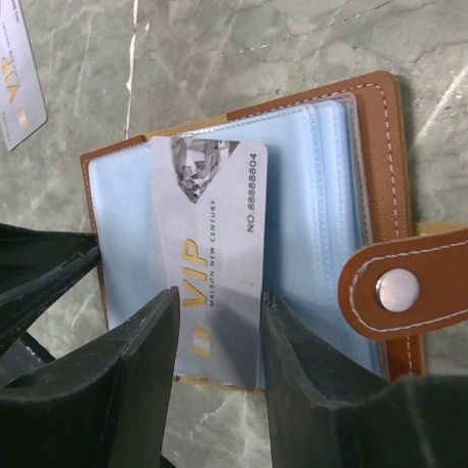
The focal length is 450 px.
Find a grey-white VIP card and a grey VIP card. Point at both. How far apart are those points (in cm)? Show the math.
Grey-white VIP card: at (0, 25), depth: about 25.5 cm
Grey VIP card: at (208, 176), depth: about 14.7 cm
Gap across the image: about 16.5 cm
Depth gap = 25.5 - 14.7 = 10.8 cm
Total distance = sqrt(gap across the image^2 + depth gap^2) = sqrt(16.5^2 + 10.8^2) = 19.7 cm
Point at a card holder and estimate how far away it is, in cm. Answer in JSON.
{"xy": [431, 250], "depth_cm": 10.0}
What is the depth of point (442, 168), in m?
0.116
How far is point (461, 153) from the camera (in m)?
0.113
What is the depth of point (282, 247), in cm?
14.2
